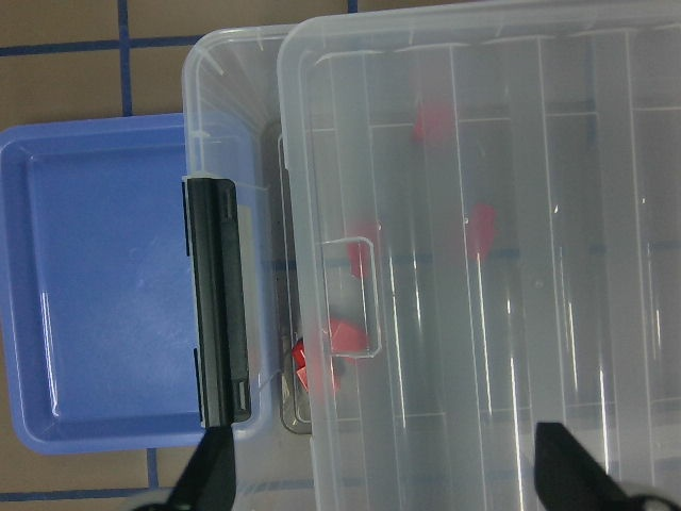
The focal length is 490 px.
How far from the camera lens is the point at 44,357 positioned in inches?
20.44

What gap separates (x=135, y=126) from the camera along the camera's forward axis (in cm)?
48.8

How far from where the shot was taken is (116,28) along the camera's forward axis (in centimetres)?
51.1

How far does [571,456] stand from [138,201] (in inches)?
19.21

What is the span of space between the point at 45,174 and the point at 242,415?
353 millimetres

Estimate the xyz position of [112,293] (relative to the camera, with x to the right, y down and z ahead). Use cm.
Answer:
(-24.5, 4.1, 51.8)

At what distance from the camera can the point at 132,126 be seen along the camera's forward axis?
0.49 meters

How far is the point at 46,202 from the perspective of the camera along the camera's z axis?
0.51 meters

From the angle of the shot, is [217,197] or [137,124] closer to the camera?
[217,197]

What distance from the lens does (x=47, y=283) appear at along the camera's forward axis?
1.698 ft

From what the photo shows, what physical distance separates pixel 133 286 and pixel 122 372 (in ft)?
0.30

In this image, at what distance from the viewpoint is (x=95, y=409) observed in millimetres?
525

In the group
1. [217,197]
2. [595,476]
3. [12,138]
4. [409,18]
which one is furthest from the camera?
[12,138]

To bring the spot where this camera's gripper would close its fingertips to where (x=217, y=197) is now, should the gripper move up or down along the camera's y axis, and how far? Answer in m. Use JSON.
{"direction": "up", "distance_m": 0.099}

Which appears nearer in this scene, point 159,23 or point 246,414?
point 246,414

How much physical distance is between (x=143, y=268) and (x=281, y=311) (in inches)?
5.99

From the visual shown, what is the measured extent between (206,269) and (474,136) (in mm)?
208

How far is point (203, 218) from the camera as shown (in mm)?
340

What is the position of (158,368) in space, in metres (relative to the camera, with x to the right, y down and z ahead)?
(-0.199, 0.121, 0.522)

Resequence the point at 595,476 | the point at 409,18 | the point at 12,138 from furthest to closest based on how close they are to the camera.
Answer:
the point at 12,138, the point at 409,18, the point at 595,476

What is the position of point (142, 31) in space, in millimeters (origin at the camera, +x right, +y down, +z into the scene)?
(-211, -232, 511)

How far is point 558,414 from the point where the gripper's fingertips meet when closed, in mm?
220

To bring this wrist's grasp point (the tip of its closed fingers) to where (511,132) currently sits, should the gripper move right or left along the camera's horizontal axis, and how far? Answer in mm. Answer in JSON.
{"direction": "right", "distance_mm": 104}

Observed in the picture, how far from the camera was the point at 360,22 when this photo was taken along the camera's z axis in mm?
302

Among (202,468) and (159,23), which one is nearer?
(202,468)

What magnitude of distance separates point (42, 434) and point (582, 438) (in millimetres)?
510

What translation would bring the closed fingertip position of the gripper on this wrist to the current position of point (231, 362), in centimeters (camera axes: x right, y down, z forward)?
(-9.2, 1.8, 18.8)
